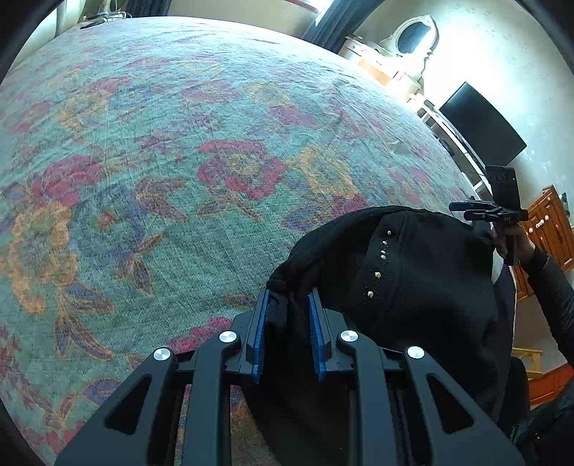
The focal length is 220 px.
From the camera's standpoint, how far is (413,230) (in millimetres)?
198

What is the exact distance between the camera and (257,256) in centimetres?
13.7

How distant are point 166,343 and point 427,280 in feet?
0.607

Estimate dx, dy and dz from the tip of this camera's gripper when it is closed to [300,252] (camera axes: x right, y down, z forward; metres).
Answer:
(0.007, -0.027, 0.002)

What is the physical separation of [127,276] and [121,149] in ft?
0.358

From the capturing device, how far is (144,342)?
3.31 inches

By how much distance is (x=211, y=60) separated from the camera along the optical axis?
0.275 meters

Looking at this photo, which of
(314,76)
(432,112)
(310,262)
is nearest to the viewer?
(310,262)

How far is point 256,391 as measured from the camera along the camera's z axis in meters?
0.094

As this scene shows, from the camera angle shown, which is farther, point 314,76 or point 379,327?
point 314,76

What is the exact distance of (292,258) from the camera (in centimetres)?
12.9

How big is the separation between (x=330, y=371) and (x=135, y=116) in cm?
24.7

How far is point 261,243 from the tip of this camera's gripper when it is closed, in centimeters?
3.9

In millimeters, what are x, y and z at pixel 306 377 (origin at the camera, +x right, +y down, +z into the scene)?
(9, 74, 102)

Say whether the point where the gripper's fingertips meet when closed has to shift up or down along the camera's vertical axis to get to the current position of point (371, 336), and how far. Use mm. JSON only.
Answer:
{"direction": "down", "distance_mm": 28}

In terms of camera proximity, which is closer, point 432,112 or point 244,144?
point 244,144

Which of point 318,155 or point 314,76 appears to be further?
point 314,76

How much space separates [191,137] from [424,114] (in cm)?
236.3

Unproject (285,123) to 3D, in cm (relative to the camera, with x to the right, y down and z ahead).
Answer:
(-0.5, -13.8, 23.6)

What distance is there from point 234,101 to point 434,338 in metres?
0.315

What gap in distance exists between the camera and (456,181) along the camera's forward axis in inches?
23.08

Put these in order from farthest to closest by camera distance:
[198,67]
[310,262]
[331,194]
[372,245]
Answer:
[198,67] > [331,194] > [372,245] > [310,262]

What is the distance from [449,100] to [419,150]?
1.884m

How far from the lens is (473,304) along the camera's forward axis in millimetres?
141

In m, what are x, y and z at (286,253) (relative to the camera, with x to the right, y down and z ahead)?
(-0.002, 0.009, 0.147)

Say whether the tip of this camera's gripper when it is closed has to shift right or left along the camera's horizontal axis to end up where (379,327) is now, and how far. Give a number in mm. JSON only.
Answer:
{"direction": "right", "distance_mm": 60}

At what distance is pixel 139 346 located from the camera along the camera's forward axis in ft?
0.268
